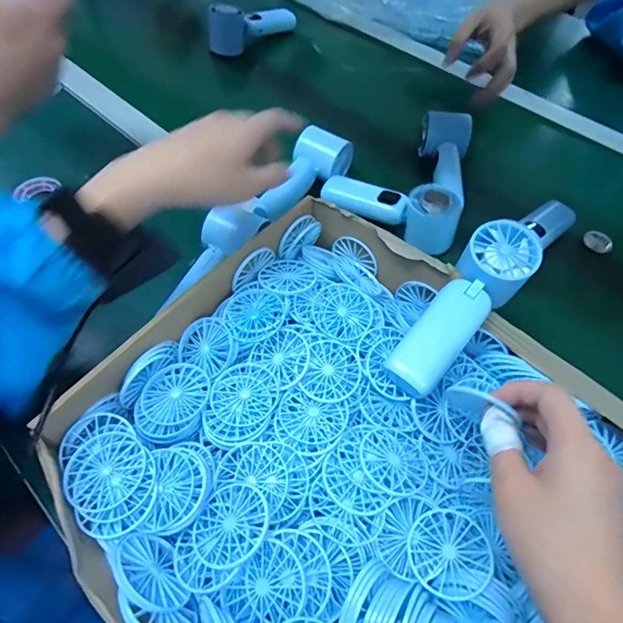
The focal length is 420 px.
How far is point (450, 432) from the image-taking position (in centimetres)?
32.0

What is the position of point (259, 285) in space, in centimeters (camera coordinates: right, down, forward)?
(-4.5, -2.3, 36.5)

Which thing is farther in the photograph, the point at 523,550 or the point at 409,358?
the point at 409,358

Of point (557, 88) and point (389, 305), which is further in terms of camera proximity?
point (557, 88)

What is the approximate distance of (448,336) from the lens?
31.5 centimetres

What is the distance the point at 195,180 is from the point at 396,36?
67.2 cm

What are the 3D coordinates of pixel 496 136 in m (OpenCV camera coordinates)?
(0.472, -0.447, 1.084)

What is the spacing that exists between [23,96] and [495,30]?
1.694ft

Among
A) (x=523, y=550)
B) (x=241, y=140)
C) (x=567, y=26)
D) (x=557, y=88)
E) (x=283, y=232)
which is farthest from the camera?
(x=567, y=26)

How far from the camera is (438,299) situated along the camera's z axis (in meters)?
0.333

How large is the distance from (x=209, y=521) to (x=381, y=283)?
0.249m

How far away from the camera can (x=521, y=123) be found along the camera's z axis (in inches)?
40.96

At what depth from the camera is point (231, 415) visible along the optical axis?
0.307m

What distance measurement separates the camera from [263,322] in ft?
1.132

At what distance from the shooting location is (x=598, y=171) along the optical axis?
0.954 m

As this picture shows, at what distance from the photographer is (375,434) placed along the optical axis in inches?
12.27

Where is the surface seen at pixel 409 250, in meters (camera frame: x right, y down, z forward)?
(0.083, -0.052, 0.361)

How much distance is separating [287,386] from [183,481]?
0.096 metres

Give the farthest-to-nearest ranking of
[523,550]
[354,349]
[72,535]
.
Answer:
[354,349] → [72,535] → [523,550]

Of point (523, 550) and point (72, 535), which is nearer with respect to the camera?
point (523, 550)

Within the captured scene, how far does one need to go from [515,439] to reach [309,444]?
0.133 meters

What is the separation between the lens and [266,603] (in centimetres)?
24.2

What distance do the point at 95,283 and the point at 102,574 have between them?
0.180 metres
